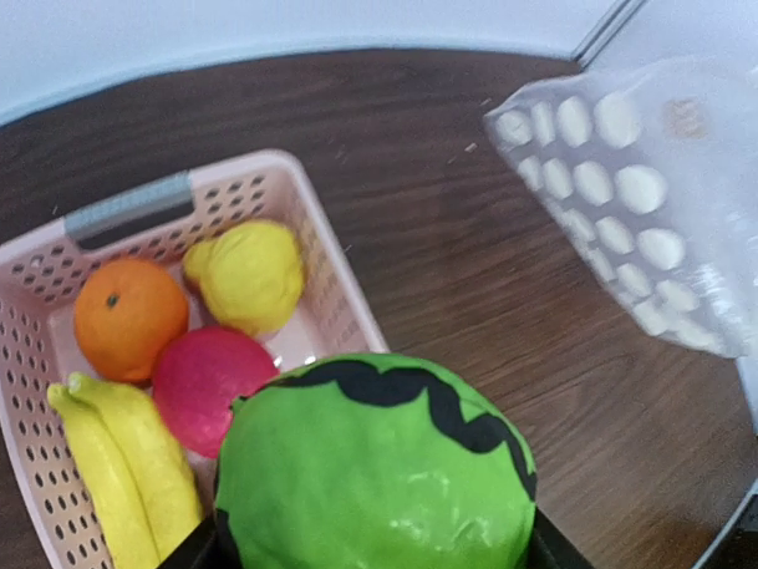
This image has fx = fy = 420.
- If someone wants to set a spoon beside the yellow lemon on the side opposite the gripper, which side, left or right, in the camera's view should they use?
- left
- If the yellow lemon slid sideways at a constant speed, which way, left or right, would get it out of the photo later?
- right
- Is there more horizontal room between the red ball and the right edge of the photo than between it and the left edge?
- yes
